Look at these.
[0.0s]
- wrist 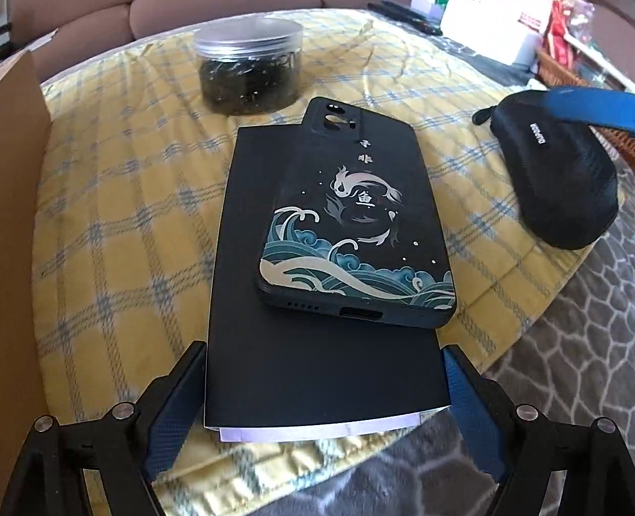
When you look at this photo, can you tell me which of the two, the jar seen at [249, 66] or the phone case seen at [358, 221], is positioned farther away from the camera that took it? The jar
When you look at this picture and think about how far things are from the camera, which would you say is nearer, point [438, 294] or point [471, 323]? Point [438, 294]
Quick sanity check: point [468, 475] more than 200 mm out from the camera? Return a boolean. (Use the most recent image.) False
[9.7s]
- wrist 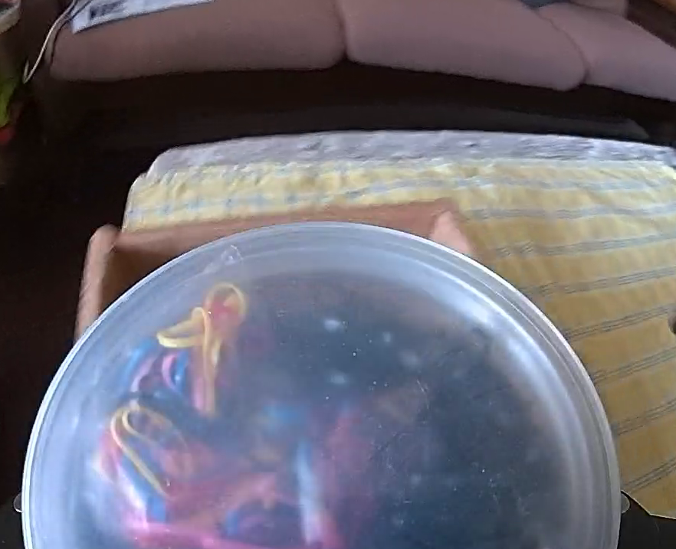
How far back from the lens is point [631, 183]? 531 mm
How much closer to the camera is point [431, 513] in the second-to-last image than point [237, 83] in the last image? 813 mm
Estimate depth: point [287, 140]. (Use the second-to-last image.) 169 mm
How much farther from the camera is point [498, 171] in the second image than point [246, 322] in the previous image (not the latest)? 388 mm
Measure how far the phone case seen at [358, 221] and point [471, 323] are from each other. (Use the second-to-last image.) 72 mm
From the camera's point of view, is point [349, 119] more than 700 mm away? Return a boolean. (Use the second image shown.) True
